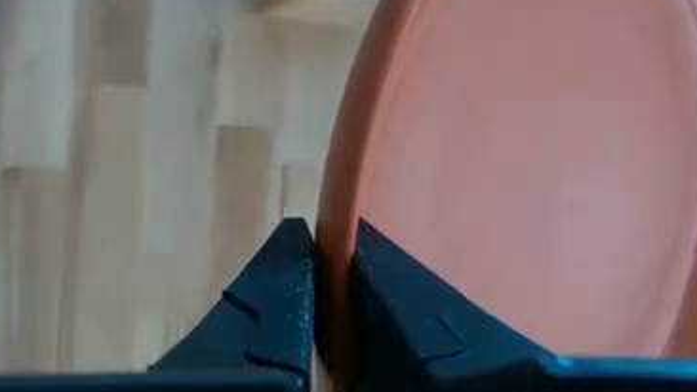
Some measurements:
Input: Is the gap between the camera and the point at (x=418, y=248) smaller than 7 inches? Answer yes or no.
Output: Yes.
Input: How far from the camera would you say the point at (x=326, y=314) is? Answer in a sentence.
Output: That's 3.7 inches.
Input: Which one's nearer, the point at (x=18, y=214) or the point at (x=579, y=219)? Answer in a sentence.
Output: It's the point at (x=579, y=219).
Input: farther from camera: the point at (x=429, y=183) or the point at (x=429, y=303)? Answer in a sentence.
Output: The point at (x=429, y=183) is the farther one.
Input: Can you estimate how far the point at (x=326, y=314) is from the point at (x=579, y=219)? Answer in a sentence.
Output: It comes to 3.7 inches.
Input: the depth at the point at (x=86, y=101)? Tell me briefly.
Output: 13.1 inches or so.
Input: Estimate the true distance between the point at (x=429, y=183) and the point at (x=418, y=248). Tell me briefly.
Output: Roughly 0.5 inches in a straight line.
